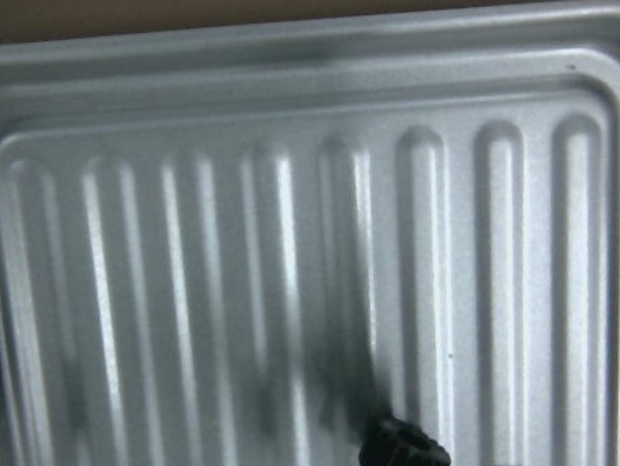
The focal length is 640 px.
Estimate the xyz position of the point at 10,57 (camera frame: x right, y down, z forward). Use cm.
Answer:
(-7.2, -4.2, 15.1)

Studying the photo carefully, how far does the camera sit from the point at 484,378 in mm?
180

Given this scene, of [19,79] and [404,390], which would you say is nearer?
[19,79]

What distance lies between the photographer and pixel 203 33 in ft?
0.512

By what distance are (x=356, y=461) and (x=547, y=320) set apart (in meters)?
0.066

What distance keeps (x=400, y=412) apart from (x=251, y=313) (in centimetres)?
5.0

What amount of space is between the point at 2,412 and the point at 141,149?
0.269 feet

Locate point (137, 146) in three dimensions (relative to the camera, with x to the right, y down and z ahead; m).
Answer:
(-0.045, -0.022, 0.166)

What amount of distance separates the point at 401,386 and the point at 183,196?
7.9 centimetres

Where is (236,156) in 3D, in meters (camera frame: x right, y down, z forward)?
(-0.019, -0.020, 0.168)

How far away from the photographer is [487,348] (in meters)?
0.179

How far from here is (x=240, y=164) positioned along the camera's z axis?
6.62 inches

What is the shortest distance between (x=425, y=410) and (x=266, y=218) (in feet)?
0.229

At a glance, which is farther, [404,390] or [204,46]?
[404,390]

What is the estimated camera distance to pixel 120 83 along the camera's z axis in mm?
163

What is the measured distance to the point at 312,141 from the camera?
0.554ft

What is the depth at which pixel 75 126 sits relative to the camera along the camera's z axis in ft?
0.537

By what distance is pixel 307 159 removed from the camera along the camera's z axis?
0.169 metres

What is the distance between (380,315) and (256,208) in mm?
45

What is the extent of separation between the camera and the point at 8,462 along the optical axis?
17.1cm
